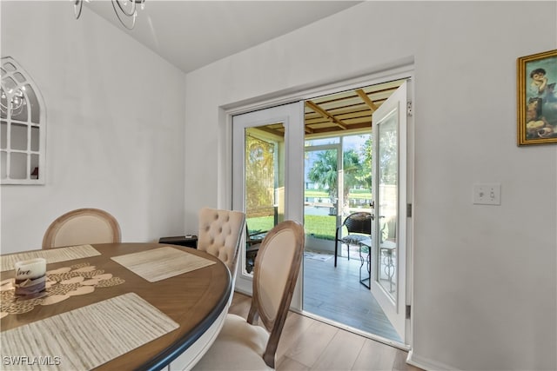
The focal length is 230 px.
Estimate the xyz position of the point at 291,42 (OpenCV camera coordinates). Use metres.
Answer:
(0.13, -1.36, 2.20)

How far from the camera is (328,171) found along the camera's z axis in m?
4.67

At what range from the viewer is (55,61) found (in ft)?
6.85

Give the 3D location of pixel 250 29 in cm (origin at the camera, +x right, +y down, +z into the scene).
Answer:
(-27, -151, 224)

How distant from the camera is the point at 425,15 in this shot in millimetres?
1576

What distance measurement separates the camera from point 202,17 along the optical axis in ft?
7.23

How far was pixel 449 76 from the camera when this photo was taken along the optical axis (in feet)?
4.90

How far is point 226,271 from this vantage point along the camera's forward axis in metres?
1.08

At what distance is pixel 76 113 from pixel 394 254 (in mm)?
3224

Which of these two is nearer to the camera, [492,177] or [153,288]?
[153,288]

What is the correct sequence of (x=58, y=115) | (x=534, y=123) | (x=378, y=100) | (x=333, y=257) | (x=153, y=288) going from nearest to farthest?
(x=153, y=288) → (x=534, y=123) → (x=58, y=115) → (x=378, y=100) → (x=333, y=257)

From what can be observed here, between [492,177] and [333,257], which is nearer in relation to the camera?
[492,177]

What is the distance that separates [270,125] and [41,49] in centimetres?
211

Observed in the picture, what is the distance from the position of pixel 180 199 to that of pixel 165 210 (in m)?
0.25

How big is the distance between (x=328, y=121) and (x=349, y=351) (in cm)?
350

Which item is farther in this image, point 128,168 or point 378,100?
point 378,100

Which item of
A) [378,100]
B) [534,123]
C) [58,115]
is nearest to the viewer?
[534,123]

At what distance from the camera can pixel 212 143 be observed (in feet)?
9.27

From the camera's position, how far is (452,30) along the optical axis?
4.89ft

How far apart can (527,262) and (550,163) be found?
549 mm

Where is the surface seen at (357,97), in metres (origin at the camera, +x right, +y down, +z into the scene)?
(1.07, -1.20, 3.15)

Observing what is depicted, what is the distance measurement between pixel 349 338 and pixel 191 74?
3.42 metres

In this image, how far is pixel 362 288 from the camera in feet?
9.18
